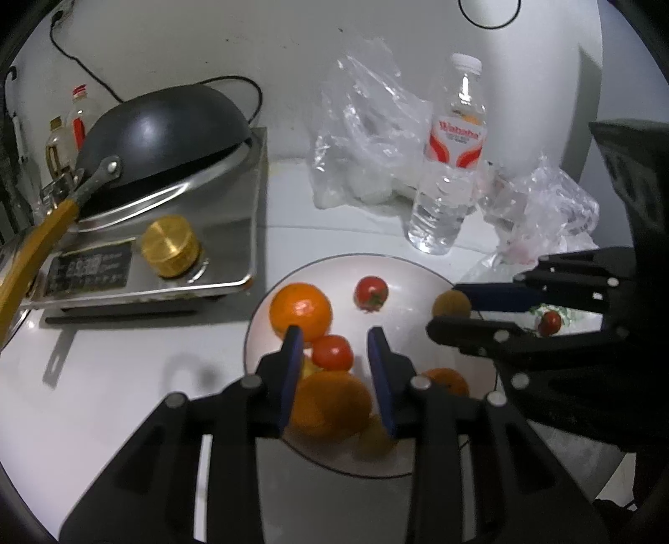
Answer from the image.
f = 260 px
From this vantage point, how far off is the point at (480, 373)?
I'd estimate 15.1 cm.
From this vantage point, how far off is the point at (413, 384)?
About 7.6 cm.
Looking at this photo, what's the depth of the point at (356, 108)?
Around 27.4 cm.
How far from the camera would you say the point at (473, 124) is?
That's 18.6 cm.
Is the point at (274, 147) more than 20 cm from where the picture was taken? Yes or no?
yes
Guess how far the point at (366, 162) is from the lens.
It's 29.1 cm away.
